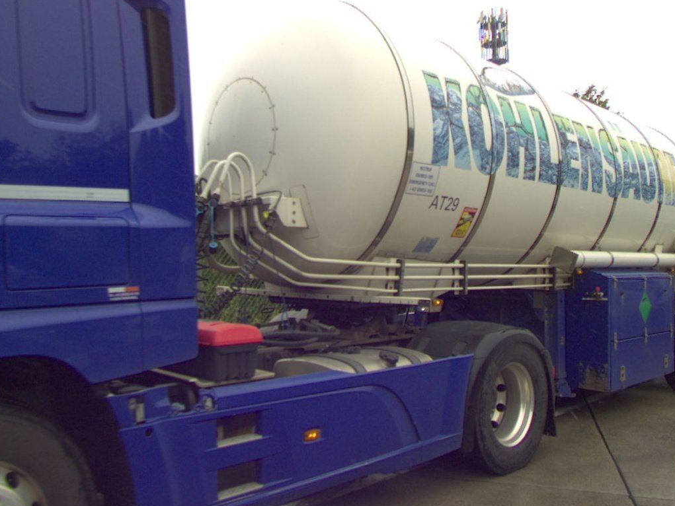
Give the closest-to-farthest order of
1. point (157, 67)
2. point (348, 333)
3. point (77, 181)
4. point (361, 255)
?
point (77, 181), point (157, 67), point (361, 255), point (348, 333)

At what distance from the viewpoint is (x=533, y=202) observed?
5511 millimetres

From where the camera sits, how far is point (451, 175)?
465 centimetres

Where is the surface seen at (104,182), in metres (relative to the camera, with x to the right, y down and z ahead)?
(-0.95, -0.28, 2.65)

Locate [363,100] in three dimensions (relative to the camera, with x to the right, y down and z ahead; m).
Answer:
(0.16, -0.93, 4.16)

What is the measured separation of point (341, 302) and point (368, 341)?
0.35m

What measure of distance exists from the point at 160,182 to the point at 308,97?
5.44 feet

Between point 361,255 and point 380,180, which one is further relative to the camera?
point 361,255

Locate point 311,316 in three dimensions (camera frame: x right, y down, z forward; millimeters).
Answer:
(-224, 512, 5475)

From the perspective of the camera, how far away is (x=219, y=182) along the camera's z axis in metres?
4.58

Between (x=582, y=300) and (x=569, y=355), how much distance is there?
54 cm

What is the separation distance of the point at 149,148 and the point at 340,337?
2.30 metres

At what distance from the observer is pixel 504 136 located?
5074 mm

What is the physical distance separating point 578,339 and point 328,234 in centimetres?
329

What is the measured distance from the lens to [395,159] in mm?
4238

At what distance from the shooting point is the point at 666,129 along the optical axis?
858 centimetres

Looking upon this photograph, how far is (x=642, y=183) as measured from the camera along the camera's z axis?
23.1ft

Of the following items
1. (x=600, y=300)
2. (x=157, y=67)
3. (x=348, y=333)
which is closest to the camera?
(x=157, y=67)

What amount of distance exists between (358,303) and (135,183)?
229 cm

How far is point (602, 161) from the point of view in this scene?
628cm

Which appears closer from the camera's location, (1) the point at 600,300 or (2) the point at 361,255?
(2) the point at 361,255

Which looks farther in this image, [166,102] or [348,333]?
[348,333]

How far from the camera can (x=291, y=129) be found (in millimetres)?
4320
